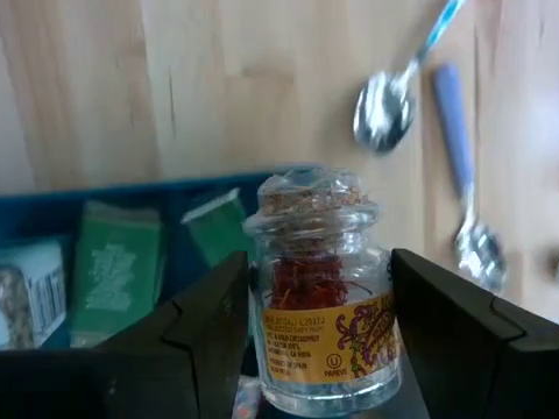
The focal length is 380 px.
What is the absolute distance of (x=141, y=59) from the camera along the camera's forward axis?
22.7 centimetres

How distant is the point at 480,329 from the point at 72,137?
0.235 m

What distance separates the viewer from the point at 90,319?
0.197 m

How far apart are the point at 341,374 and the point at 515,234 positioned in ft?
0.884

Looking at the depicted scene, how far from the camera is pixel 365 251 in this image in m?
0.094

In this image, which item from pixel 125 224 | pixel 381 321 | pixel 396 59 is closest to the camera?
pixel 381 321

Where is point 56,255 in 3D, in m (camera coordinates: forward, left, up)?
(0.192, 0.111, -0.023)

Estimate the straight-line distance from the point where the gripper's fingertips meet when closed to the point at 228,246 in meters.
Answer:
0.094

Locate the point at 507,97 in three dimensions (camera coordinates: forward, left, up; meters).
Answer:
(0.273, -0.168, 0.083)

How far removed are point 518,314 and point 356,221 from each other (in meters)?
0.039

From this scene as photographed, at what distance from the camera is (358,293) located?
89mm

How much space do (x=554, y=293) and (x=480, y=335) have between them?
1.050 ft

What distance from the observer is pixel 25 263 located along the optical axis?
6.55 inches

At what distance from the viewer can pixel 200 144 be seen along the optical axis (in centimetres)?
24.1

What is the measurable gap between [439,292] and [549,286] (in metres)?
0.304

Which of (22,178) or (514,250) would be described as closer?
(22,178)

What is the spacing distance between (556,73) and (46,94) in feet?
1.148

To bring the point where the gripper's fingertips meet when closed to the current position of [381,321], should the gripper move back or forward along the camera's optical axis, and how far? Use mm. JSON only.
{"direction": "back", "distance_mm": 18}

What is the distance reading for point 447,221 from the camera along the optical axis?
280 millimetres

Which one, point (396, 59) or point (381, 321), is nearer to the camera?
point (381, 321)

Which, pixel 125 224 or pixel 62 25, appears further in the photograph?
pixel 62 25

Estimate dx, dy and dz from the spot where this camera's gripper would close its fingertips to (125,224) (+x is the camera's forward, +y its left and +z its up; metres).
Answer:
(0.083, 0.091, 0.011)

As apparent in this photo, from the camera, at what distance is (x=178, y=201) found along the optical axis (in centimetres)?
23.7

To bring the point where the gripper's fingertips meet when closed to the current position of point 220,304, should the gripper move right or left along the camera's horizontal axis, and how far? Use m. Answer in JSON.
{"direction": "left", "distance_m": 0.026}

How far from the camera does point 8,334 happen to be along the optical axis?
14.7 centimetres

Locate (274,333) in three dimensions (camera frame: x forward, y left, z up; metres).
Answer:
(0.092, 0.001, -0.030)

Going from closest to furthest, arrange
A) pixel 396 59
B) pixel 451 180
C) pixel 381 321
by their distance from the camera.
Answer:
pixel 381 321, pixel 396 59, pixel 451 180
